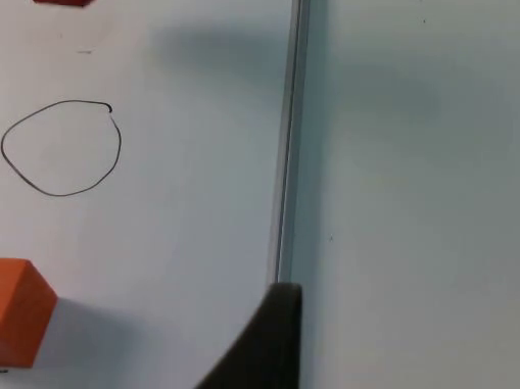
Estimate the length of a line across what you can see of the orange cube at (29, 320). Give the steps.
Actual size ~ 6.7 cm
Edge pixels: (29, 261), (29, 367)
Size in pixels = 367 - 261 = 106 px
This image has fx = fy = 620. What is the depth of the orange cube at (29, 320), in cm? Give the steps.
Distance = focal length * actual size / size in pixels = 620 * 6.7 / 106 = 39.2 cm
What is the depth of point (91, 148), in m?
0.499
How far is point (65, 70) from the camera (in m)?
0.561
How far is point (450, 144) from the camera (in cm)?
49.2
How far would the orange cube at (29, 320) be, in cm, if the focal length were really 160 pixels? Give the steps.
Distance = focal length * actual size / size in pixels = 160 * 6.7 / 106 = 10.1 cm
